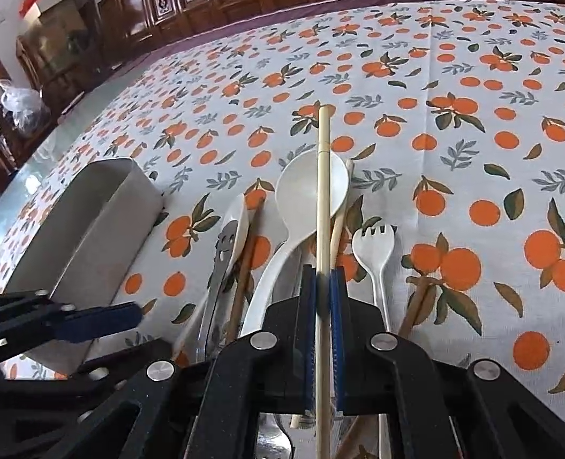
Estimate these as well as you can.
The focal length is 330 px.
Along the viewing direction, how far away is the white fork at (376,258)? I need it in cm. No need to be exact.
19 centimeters
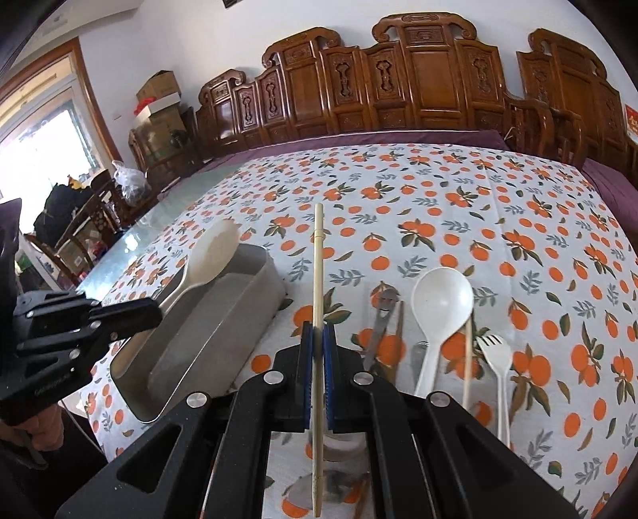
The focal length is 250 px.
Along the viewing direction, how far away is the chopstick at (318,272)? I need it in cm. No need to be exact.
14 centimeters
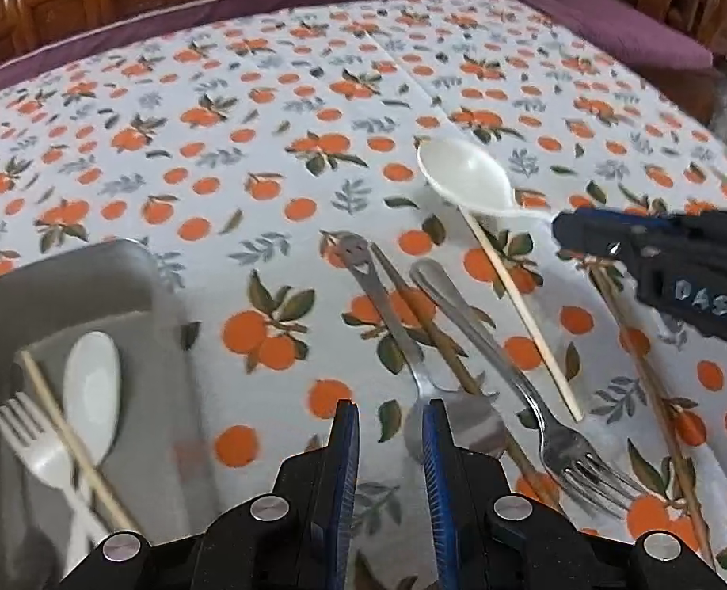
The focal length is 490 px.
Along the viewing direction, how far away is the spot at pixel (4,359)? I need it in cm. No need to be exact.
22 centimeters
